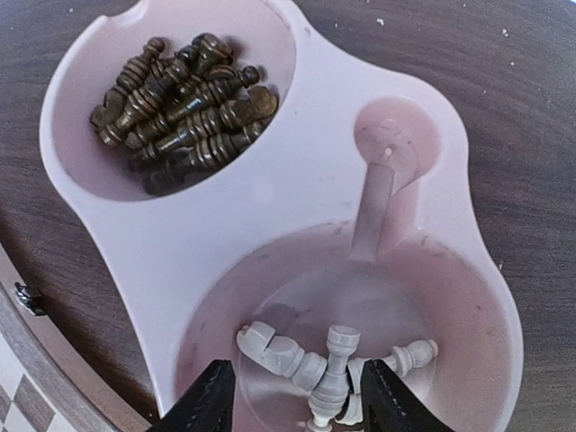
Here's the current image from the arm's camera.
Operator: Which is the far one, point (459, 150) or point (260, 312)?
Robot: point (260, 312)
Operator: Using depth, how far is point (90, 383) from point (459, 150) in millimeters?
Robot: 206
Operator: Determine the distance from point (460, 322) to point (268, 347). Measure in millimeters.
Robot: 78
